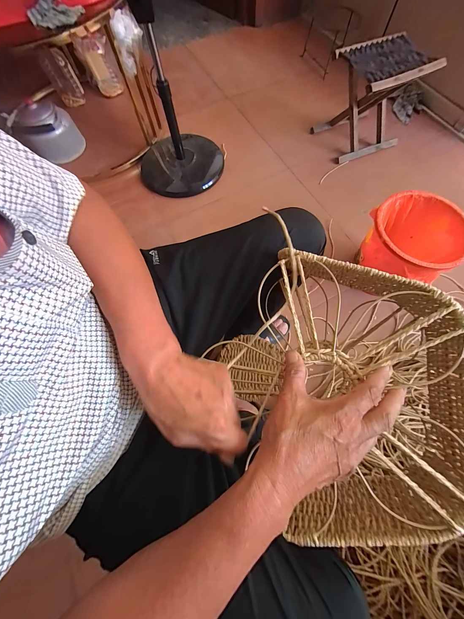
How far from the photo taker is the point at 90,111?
1.22m

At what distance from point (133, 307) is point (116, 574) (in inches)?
9.78

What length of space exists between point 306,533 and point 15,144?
524 millimetres

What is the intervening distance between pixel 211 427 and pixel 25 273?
20.6 centimetres

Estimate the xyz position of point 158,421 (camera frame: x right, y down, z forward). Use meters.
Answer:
(-0.075, 0.111, 0.261)

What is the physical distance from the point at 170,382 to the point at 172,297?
19.4cm

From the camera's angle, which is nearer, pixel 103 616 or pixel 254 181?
pixel 103 616

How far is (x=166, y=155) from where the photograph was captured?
105.9 centimetres

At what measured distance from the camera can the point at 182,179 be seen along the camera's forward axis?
1.06 meters

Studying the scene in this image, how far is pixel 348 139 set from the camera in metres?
1.06

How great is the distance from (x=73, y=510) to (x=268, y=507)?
0.26 metres

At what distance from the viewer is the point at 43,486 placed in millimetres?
240

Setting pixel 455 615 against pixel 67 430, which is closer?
pixel 67 430

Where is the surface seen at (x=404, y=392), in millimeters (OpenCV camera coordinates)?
(202, 92, 285)

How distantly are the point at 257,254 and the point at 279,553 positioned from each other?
14.35 inches

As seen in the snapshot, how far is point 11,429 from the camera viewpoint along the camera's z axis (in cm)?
21.4

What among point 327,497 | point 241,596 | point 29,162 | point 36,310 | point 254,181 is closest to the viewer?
point 36,310

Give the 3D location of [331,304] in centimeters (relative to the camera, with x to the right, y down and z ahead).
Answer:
(35.2, -3.0, 84.0)

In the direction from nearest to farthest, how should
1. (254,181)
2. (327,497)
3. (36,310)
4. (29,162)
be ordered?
1. (36,310)
2. (29,162)
3. (327,497)
4. (254,181)

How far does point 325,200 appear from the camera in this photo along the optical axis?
3.186 feet

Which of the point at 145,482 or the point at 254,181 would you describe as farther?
the point at 254,181

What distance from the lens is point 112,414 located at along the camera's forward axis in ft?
0.96

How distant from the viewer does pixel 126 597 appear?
0.736ft
